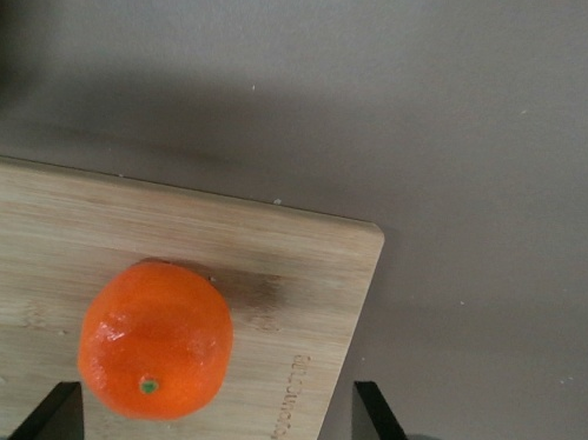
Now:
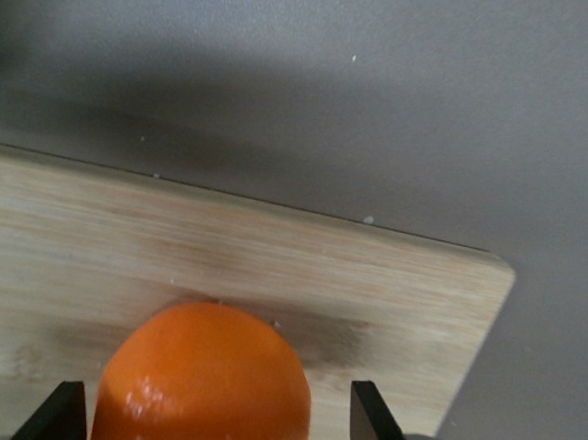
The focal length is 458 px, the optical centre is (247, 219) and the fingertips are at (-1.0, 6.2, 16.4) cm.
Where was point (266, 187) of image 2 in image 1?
[199, 180]
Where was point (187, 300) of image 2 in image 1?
[146, 263]
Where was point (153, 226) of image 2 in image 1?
[119, 210]
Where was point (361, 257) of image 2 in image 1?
[268, 227]
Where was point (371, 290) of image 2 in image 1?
[279, 251]
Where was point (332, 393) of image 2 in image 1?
[259, 332]
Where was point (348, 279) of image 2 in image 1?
[261, 244]
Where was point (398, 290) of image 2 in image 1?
[299, 250]
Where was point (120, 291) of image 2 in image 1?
[98, 258]
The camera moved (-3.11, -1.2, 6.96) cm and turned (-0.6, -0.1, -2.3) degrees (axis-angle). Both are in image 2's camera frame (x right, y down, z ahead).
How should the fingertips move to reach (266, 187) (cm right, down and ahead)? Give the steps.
In image 1: (199, 180)
Lens distortion: small
Without the rotation = (199, 180) rotated by (0.6, 0.1, 2.3) degrees = (201, 173)
Disparity in x = 201 - 266 = -65 px
Pixels from centre = 201 - 247 = -46 px
Depth = (focal length · move right - pixels from centre · move ahead) / disparity = (458 · (-3.11) - (-46) · 6.96) / (-65) = (-1424.38 - (-320.16)) / (-65) = -1104.22 / (-65) = 17.0 cm
Right of the camera = (x - centre x) · depth / focal length = (266 - 247) · 17.0 / 458 = 0.7 cm
Down from the camera = (y - centre y) · depth / focal length = (187 - 219) · 17.0 / 458 = -1.2 cm
From the fingertips = (right, down, depth) - fingertips = (0.7, -1.2, 17.0) - (-1.0, 6.2, 16.4) = (1.7, -7.4, 0.6) cm
Between the fingers? no
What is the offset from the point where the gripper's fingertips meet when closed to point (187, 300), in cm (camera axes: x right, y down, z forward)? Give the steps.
In image 1: (146, 263)
Lens distortion: small
Without the rotation = (146, 263) rotated by (0.6, 0.1, 2.3) degrees = (145, 254)
Disparity in y = 254 - 300 = -46 px
Pixels from centre = 254 - 219 = 35 px
Depth = (focal length · move down - pixels from centre · move ahead) / disparity = (458 · (-1.2) - 35 · 6.96) / (-46) = (-549.6 - 243.6) / (-46) = -793.2 / (-46) = 17.2 cm
Right of the camera = (x - centre x) · depth / focal length = (187 - 247) · 17.2 / 458 = -2.3 cm
Down from the camera = (y - centre y) · depth / focal length = (300 - 219) · 17.2 / 458 = 3.0 cm
From the fingertips = (right, down, depth) - fingertips = (-2.3, 3.0, 17.2) - (-1.0, 6.2, 16.4) = (-1.3, -3.2, 0.8) cm
Between the fingers? no
